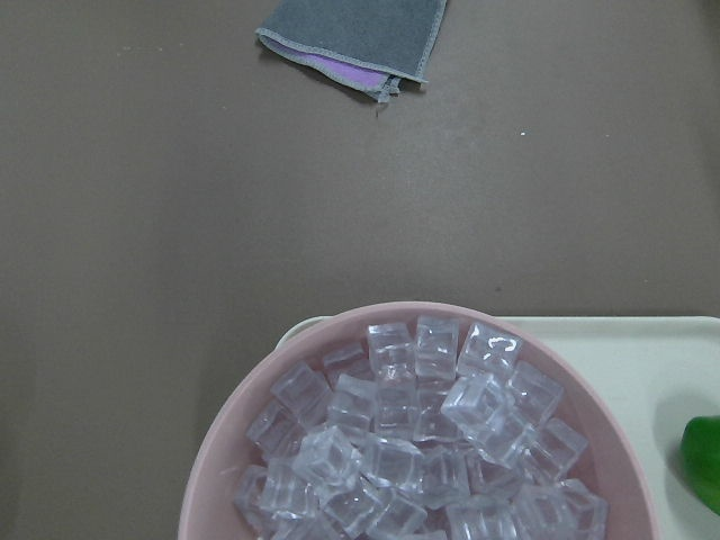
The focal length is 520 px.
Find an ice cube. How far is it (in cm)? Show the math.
Location: (491, 349)
Edges: (463, 346), (513, 364)
Size in the image = √((513 − 463)² + (364 − 346)²) = 53 px
Real size ≈ 2.4 cm
Depth = focal length × real size ÷ size in the image = 520 × 2.4 ÷ 53 = 23.5 cm
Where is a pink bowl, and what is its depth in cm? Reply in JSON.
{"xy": [609, 467], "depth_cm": 24.0}
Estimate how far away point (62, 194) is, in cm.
37.9
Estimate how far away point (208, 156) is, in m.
0.39
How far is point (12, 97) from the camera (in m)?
0.41
